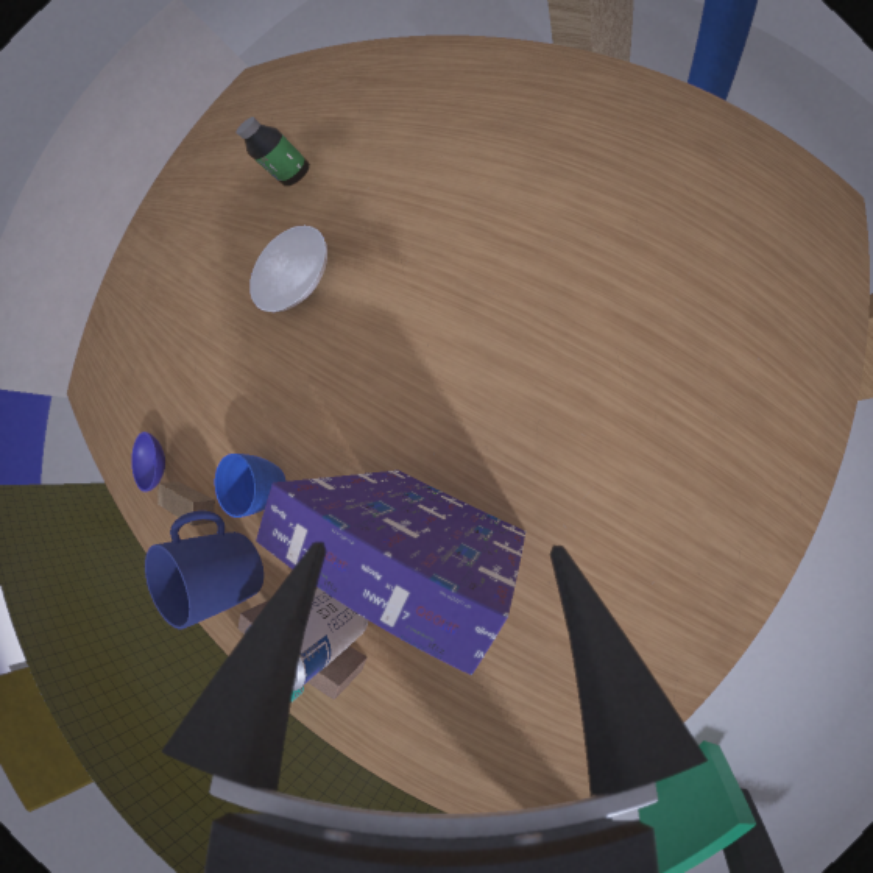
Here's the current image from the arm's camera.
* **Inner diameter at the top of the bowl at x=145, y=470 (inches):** 3.3
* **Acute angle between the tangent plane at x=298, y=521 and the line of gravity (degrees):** 90
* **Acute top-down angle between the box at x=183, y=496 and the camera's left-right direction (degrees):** 11
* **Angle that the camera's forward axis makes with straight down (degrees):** 16
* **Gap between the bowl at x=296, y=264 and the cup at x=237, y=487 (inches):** 6.1
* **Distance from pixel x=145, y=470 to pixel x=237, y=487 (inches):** 10.2
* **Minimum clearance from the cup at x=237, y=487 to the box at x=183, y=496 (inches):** 3.2
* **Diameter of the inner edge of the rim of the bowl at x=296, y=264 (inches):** 4.2
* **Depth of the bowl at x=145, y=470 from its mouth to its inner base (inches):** 1.2
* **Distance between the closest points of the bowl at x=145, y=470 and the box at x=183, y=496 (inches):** 0.8
